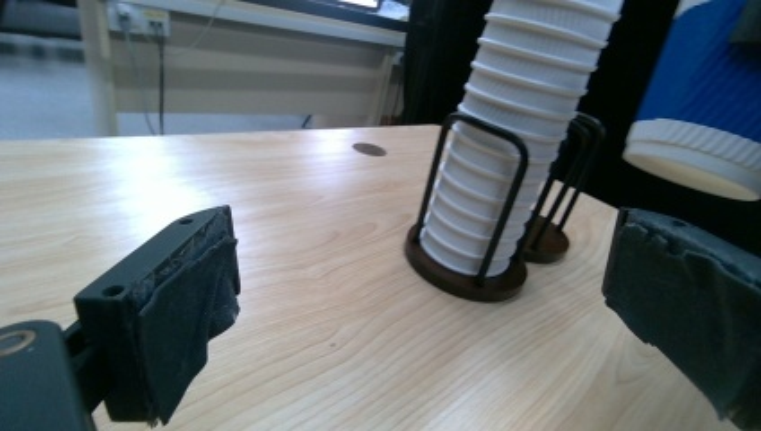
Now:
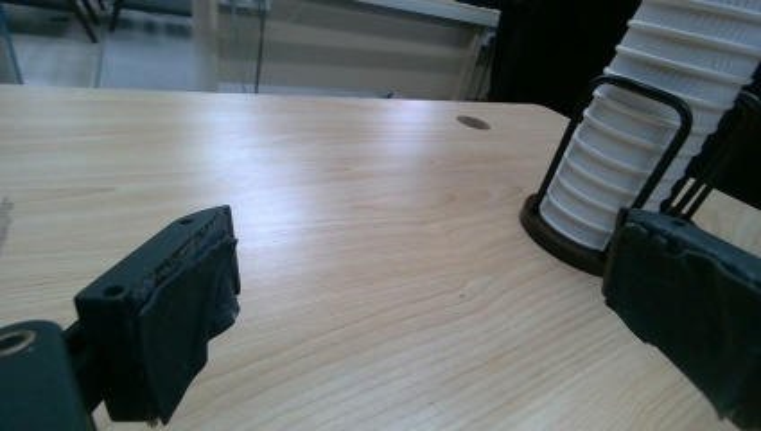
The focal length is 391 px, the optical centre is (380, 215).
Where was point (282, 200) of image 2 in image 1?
hidden
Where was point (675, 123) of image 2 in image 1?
[517, 155]
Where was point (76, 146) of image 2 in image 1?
out of view
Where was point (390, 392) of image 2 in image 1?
out of view
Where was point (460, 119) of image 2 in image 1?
[357, 147]
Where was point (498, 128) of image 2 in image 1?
[394, 153]
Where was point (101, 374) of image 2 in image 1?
on the gripper
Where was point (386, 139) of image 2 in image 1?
[274, 176]
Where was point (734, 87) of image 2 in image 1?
[560, 122]
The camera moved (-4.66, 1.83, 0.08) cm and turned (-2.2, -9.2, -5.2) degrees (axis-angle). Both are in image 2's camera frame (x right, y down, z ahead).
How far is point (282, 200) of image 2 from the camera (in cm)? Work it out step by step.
Same point in image 1: hidden, so can't triangulate
Depth by eye ≈ 28.5 cm
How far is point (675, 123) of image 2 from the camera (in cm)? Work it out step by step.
Same point in image 1: (517, 155)
Lens distortion: small
Corrected for the turn = (517, 155) rotated by (2.2, 9.2, 5.2) degrees = (600, 151)
Disparity in x = 600 - 675 = -75 px
Pixels from centre = 600 - 380 = 220 px
Depth = (focal length × move right - pixels from centre × move ahead) / disparity = (391 × (-4.66) - 220 × 0.08) / (-75) = (-1822.06 - 17.6) / (-75) = -1839.66 / (-75) = 24.5 cm
